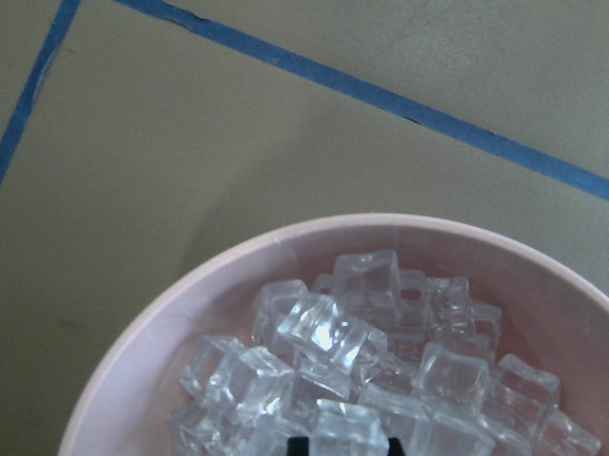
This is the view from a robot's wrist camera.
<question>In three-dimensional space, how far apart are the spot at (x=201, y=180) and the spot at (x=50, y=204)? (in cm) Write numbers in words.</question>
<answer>eight centimetres</answer>
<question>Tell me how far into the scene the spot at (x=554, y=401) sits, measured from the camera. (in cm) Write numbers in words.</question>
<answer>eighteen centimetres</answer>
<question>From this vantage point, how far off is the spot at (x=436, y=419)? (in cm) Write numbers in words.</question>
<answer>seventeen centimetres</answer>
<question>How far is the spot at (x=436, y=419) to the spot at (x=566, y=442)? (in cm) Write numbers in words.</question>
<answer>five centimetres</answer>
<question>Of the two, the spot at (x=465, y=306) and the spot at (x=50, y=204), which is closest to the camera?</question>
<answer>the spot at (x=465, y=306)</answer>
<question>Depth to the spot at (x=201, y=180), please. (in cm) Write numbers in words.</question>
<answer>twenty-three centimetres</answer>
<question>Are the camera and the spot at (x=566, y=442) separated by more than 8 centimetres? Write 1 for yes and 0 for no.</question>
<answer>1</answer>
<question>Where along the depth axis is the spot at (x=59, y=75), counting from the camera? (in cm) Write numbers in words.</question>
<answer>twenty-three centimetres</answer>
